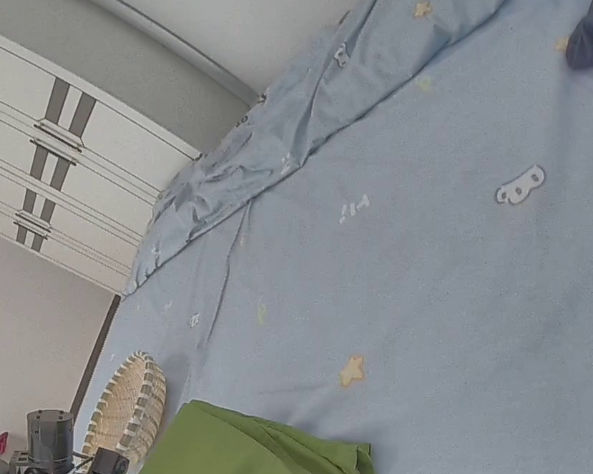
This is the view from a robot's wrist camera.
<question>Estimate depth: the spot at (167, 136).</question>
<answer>The depth is 144.3cm.</answer>
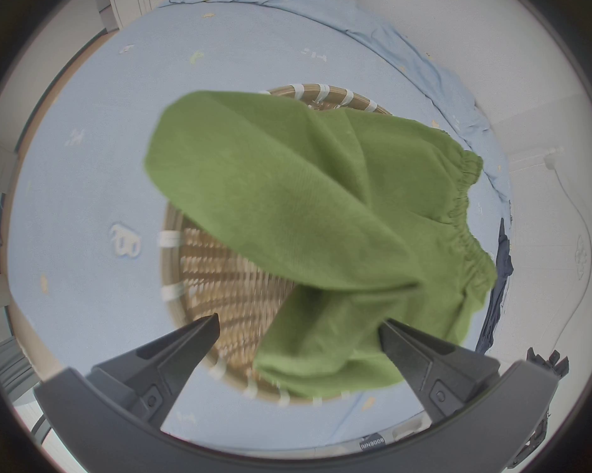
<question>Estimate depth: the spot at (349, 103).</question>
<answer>The depth is 12.1cm.</answer>
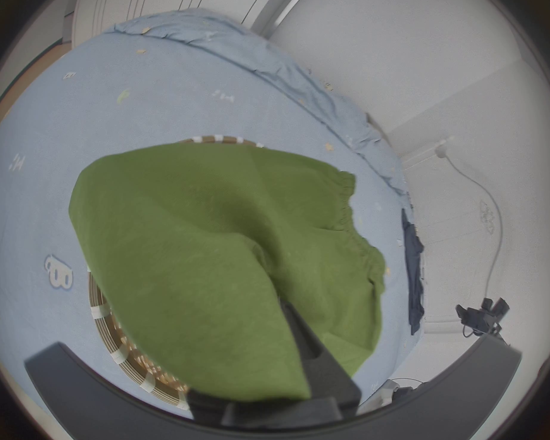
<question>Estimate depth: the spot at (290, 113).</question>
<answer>The depth is 38.2cm.</answer>
